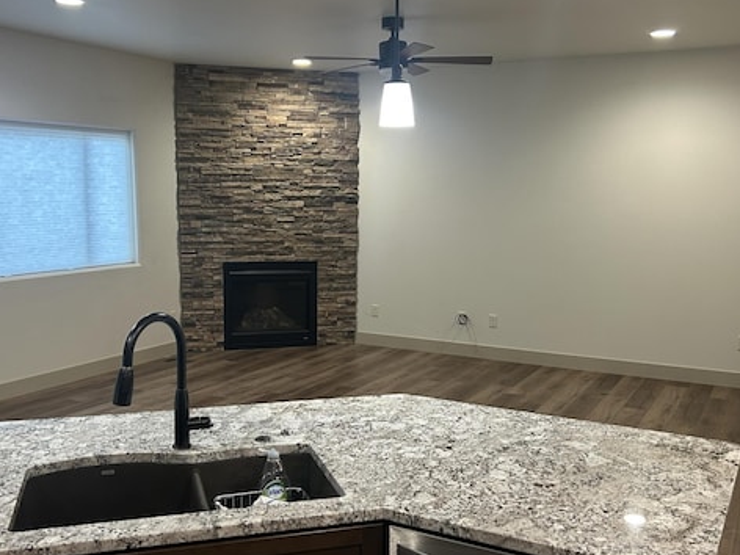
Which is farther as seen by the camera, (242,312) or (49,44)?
(242,312)

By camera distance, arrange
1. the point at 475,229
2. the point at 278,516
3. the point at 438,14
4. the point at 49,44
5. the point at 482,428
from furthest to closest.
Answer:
the point at 475,229
the point at 49,44
the point at 438,14
the point at 482,428
the point at 278,516

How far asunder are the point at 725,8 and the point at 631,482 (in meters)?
3.75

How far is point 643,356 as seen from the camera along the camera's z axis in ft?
21.0

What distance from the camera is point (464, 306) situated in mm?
7135

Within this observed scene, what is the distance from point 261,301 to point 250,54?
2.37m

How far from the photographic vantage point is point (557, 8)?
4.58 meters

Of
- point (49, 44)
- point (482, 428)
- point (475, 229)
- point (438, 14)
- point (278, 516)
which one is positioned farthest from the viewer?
point (475, 229)

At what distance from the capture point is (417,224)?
7.27 meters

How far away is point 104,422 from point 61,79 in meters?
4.32

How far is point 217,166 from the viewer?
699 cm

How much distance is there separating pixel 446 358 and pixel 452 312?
45 cm

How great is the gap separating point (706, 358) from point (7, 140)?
18.7ft

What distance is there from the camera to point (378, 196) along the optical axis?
24.3 feet

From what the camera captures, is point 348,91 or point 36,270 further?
point 348,91

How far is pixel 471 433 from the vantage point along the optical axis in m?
2.13

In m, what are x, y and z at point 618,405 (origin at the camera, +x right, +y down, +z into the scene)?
(1.81, 0.93, 5.51)

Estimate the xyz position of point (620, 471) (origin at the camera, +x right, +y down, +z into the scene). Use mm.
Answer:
(610, 473, 1845)

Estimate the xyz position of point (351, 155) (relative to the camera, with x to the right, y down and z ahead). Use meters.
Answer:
(-0.18, -1.19, 7.40)

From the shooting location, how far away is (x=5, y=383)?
5.45 metres

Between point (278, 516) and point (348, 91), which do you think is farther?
point (348, 91)

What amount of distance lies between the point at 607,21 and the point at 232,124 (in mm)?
3512

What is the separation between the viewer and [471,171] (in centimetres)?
696
